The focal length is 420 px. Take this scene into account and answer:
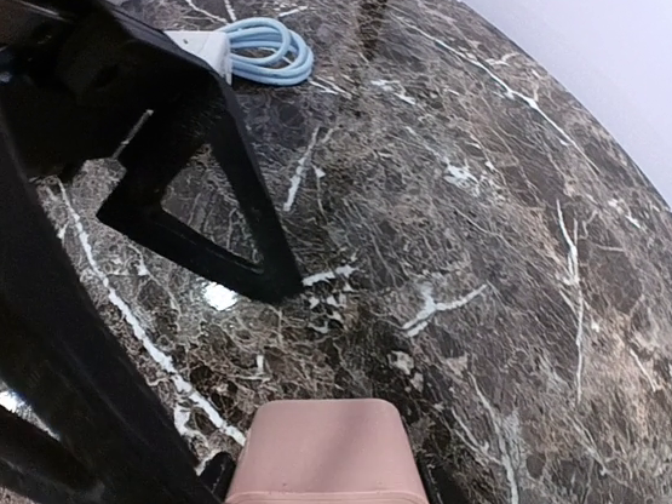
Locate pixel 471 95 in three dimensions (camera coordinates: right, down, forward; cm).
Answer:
(13.3, -15.4, 37.3)

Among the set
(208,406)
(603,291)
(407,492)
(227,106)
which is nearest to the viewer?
(407,492)

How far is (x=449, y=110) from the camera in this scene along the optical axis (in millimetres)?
354

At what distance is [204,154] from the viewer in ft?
0.948

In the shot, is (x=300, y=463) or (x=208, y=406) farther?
(x=208, y=406)

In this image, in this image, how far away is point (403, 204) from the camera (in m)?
0.293

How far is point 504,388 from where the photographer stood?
0.237m

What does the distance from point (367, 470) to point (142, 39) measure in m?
0.106

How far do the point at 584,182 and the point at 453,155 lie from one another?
140mm

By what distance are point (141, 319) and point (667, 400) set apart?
39.3 centimetres

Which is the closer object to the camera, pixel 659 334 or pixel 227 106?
pixel 227 106

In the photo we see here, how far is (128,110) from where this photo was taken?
0.110m

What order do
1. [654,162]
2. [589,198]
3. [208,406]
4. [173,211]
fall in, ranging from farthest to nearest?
[654,162]
[589,198]
[173,211]
[208,406]

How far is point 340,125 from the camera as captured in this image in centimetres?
32.3

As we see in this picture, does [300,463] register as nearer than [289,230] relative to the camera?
Yes

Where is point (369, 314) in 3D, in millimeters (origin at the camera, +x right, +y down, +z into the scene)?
(21, 38, 249)

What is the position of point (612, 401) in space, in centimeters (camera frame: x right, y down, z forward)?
(20.1, 10.6, 24.1)

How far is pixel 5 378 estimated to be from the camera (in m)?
0.032

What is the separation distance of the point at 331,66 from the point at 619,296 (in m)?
0.324

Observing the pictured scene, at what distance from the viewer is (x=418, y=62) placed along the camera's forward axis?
0.386 m

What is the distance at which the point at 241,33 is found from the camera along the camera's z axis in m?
0.320

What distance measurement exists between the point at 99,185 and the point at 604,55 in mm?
531

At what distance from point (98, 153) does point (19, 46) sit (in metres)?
0.055
